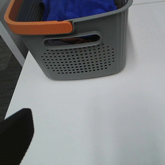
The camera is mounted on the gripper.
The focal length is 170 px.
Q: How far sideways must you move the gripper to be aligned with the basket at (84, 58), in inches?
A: 1.3in left.
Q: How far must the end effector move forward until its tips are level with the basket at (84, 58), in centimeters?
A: ~28.6cm.
